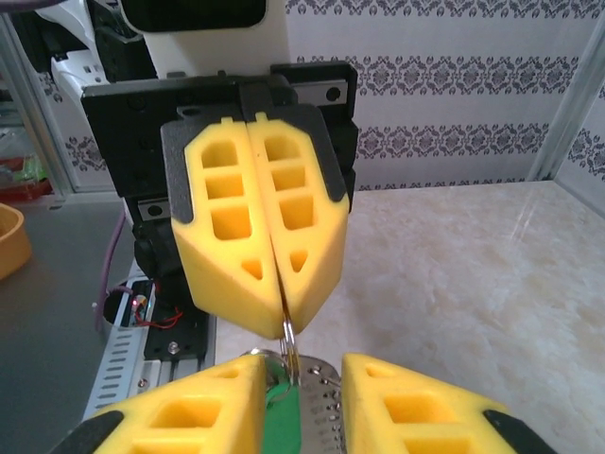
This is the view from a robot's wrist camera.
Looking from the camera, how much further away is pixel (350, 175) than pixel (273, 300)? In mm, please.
76mm
